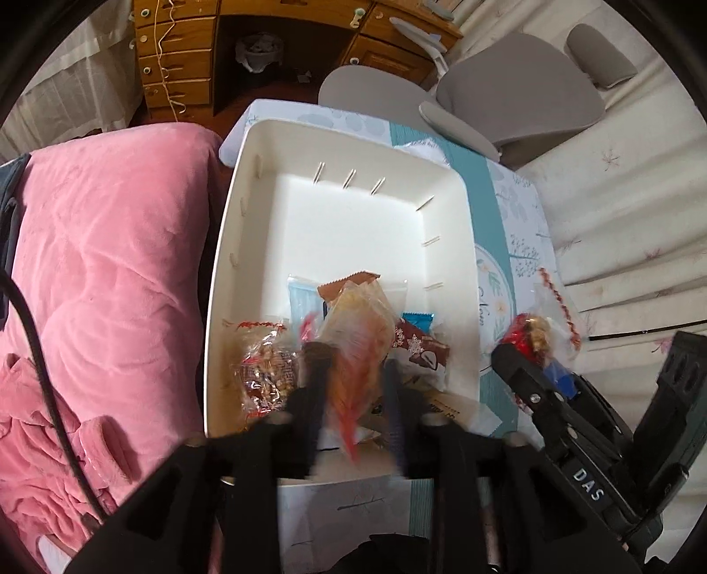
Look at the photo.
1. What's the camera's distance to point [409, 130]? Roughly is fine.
about 0.40 m
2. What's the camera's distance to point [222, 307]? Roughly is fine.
about 0.22 m
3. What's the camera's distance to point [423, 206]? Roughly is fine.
about 0.35 m
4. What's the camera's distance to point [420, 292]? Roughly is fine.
about 0.34 m
